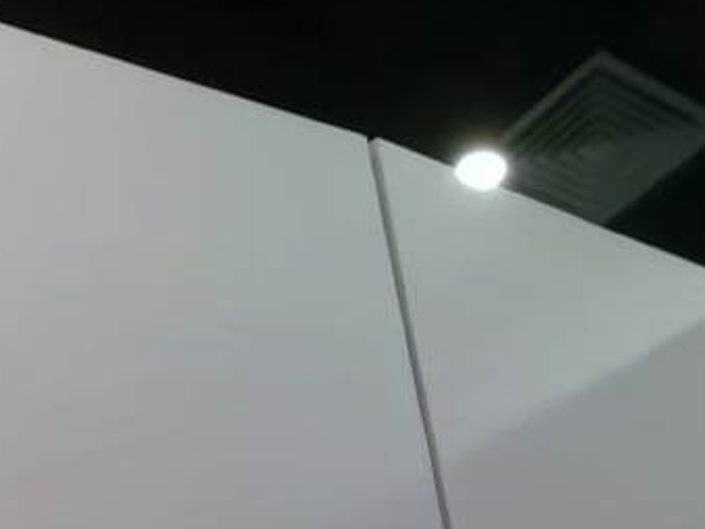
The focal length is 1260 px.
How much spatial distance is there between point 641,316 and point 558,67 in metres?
1.71

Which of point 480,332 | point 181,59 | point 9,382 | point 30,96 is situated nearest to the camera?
point 9,382

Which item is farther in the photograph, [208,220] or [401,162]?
[401,162]

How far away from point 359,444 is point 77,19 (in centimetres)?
166.3

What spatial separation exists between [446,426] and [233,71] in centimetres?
173.0

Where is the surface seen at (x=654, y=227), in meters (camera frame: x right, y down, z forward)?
(0.713, -0.088, 2.950)

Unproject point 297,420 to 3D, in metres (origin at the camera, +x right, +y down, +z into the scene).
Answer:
(-0.026, 0.074, 0.608)

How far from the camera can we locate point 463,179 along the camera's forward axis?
0.80 metres

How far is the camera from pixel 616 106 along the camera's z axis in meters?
2.61

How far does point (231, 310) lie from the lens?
0.62 metres

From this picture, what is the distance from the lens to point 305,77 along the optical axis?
237.8 cm

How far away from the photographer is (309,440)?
606mm

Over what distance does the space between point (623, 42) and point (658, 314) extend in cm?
170.2

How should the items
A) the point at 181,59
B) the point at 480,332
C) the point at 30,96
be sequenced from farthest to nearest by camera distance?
the point at 181,59
the point at 480,332
the point at 30,96

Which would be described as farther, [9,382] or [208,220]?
[208,220]

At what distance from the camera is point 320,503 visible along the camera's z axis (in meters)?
0.59

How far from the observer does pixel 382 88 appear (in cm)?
243.9

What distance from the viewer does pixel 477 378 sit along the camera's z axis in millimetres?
703

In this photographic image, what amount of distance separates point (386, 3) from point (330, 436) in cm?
175.5

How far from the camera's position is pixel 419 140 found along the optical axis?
2562mm

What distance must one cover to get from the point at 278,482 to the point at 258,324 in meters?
0.08

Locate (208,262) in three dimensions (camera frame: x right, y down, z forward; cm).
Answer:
(-7.1, -0.1, 63.2)

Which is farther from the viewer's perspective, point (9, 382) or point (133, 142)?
point (133, 142)
